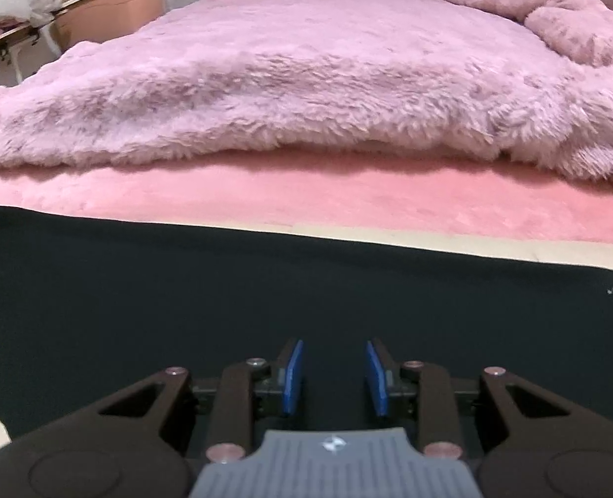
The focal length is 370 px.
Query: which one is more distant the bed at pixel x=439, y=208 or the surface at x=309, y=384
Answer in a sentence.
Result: Seen from the camera, of the bed at pixel x=439, y=208 and the surface at x=309, y=384 the further one is the bed at pixel x=439, y=208.
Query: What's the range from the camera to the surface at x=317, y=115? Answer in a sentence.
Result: The camera sees the surface at x=317, y=115 at a depth of 11.7 inches.
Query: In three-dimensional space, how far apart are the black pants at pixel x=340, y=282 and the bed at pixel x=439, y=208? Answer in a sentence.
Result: The vector from the black pants at pixel x=340, y=282 to the bed at pixel x=439, y=208 has a length of 4.9 inches.
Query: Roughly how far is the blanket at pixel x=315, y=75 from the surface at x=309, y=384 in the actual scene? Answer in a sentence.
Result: From the blanket at pixel x=315, y=75 to the surface at x=309, y=384 it is 10.1 inches.
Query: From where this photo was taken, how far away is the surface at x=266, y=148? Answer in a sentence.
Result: The surface at x=266, y=148 has a depth from the camera of 12.8 inches.
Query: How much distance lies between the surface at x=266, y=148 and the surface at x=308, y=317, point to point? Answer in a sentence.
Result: The vector from the surface at x=266, y=148 to the surface at x=308, y=317 has a length of 7.0 inches.
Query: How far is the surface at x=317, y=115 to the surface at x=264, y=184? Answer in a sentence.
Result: Between the surface at x=317, y=115 and the surface at x=264, y=184, the distance is 3.0 inches.
